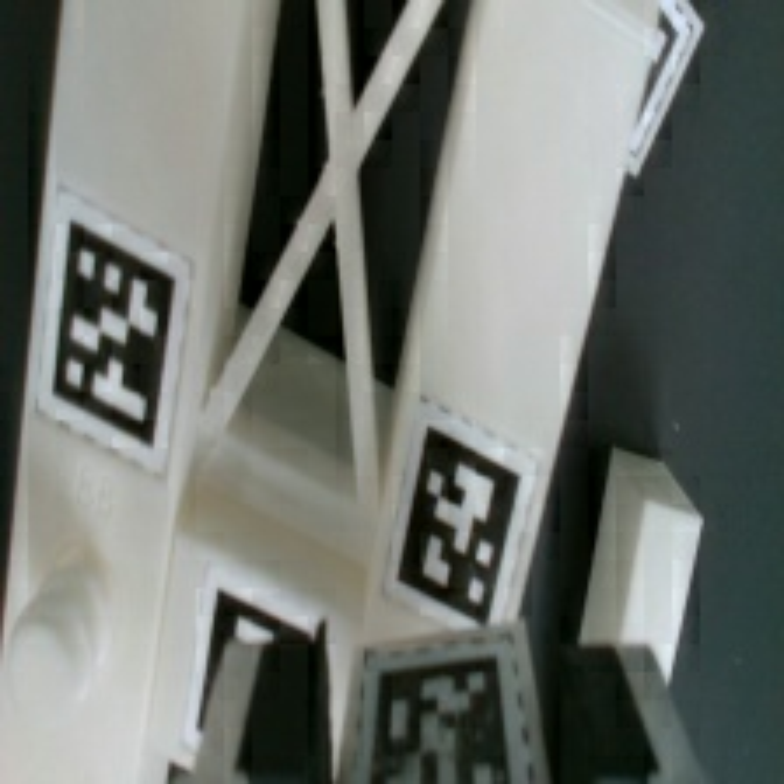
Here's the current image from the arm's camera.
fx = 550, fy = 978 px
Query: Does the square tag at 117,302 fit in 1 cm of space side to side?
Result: nope
